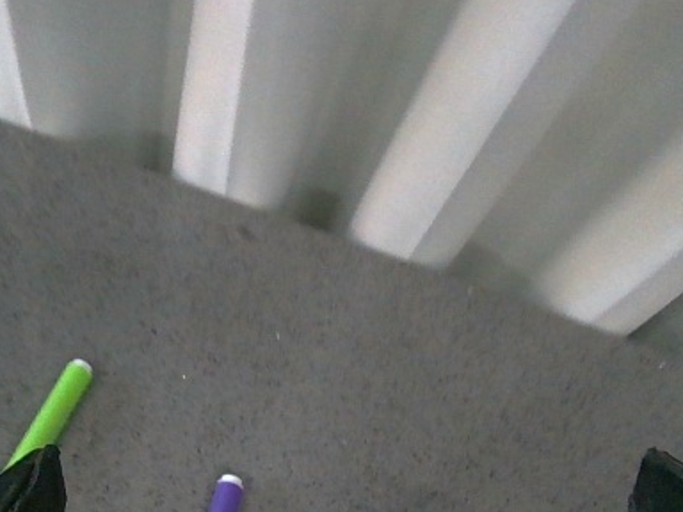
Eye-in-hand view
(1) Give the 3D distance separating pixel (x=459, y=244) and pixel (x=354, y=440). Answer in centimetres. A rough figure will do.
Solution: 17 centimetres.
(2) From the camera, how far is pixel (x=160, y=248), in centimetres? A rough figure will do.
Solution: 47 centimetres.
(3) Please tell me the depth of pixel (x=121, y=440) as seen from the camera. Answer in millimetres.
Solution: 381 millimetres.
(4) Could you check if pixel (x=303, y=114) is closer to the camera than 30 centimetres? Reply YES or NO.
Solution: NO.
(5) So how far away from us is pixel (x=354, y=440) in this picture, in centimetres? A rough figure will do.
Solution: 42 centimetres.
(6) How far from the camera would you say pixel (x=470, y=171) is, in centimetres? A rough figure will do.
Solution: 45 centimetres.
